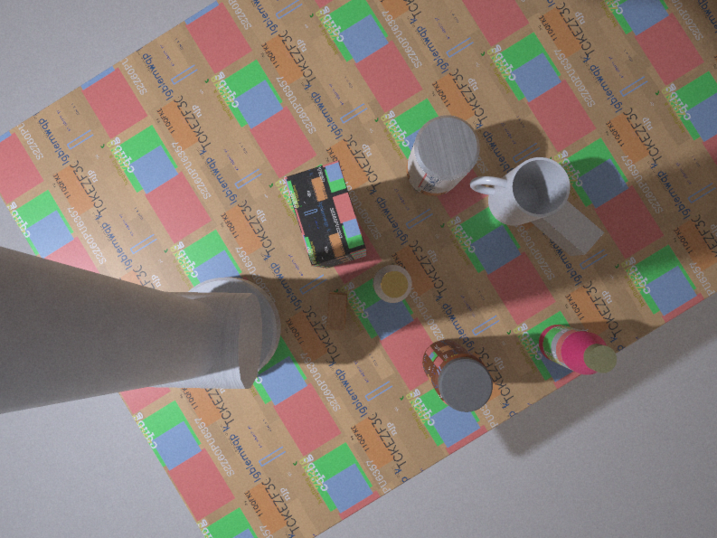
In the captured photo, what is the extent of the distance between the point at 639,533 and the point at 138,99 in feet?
6.033

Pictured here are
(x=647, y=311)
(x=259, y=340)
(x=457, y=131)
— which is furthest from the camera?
(x=647, y=311)

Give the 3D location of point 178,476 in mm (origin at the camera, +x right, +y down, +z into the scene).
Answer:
(-246, 285, 619)

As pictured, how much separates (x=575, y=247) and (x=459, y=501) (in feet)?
3.946

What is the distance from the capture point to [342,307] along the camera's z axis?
590 millimetres

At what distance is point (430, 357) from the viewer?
55.9 centimetres

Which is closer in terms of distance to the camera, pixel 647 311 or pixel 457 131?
pixel 457 131

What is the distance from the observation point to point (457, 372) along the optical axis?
48.0 centimetres

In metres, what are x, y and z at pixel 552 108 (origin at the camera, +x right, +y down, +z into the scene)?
(0.264, -0.219, 0.617)

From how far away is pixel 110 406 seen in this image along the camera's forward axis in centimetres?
150.5

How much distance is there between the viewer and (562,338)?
0.549 meters

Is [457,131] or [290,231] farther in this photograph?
[290,231]

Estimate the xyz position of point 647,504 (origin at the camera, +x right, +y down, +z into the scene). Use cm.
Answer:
(93.9, 76.6, 147.1)

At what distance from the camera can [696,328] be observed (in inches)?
58.09

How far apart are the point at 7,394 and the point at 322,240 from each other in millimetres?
292

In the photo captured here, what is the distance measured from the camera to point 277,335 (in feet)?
1.942

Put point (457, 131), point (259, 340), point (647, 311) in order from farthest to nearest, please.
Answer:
1. point (647, 311)
2. point (259, 340)
3. point (457, 131)

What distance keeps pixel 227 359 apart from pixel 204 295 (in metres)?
0.083

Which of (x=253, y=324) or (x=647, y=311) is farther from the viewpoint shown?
(x=647, y=311)

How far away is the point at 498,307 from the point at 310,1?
0.494 m

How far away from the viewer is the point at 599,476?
147.4 centimetres

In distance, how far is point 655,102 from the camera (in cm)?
61.4
